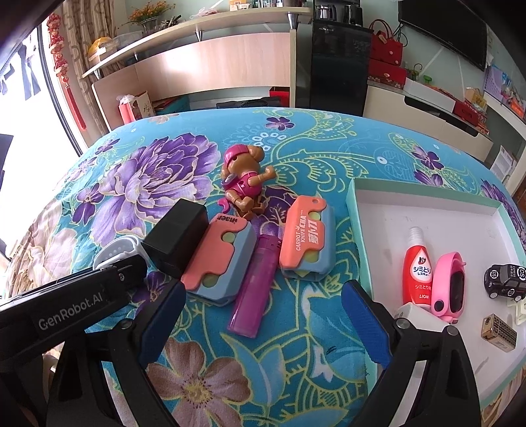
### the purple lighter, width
2.0 centimetres

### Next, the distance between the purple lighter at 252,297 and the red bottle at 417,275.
12.2 centimetres

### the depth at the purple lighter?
13.0 centimetres

